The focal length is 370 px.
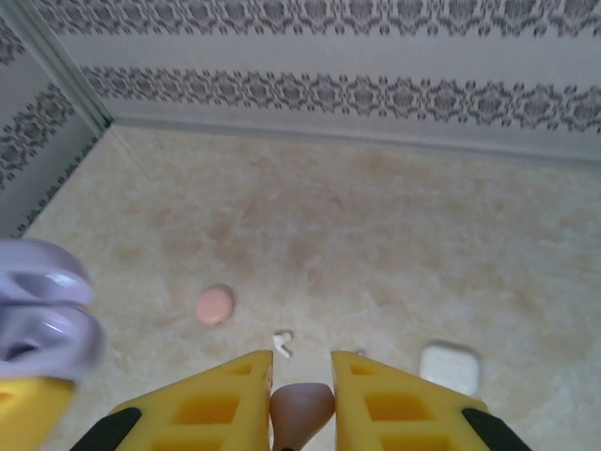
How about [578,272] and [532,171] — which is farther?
[532,171]

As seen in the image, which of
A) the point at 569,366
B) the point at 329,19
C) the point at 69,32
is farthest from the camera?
the point at 69,32

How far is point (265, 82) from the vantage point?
1.981ft

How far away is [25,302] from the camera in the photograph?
4.67 inches

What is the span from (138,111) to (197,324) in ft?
1.666

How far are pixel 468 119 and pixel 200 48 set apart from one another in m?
0.431

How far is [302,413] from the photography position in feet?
0.294

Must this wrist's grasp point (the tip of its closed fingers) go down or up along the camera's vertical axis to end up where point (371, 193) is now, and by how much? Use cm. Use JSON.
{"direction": "up", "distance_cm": 8.9}

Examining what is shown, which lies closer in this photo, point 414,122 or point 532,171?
point 532,171

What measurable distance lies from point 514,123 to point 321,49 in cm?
29.7

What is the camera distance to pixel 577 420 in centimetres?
35.6

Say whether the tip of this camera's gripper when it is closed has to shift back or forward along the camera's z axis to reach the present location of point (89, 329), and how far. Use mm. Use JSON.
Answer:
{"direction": "forward", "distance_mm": 25}

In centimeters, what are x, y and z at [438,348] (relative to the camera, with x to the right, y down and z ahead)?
(15.0, 12.9, 40.1)

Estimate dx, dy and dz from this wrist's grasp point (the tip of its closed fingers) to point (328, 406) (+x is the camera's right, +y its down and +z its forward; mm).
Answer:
(6, 10, 1)

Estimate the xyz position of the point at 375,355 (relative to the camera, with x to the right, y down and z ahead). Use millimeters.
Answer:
(85, 144, 421)

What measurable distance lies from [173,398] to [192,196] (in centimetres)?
57.0

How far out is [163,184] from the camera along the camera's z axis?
636 mm

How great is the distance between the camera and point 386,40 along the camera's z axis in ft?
1.599

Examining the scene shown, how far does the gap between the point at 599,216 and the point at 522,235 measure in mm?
101

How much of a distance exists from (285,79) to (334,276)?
32.6 centimetres

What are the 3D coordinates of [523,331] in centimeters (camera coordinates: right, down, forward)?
(24.9, 11.4, 40.9)

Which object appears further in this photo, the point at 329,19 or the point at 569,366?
the point at 329,19

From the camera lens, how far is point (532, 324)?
0.411 m

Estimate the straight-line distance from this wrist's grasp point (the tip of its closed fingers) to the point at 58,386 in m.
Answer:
0.083

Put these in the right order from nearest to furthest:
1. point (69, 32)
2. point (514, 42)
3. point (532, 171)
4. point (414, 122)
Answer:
point (514, 42) < point (532, 171) < point (414, 122) < point (69, 32)

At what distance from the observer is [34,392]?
0.112 meters

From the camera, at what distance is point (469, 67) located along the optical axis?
1.584 feet
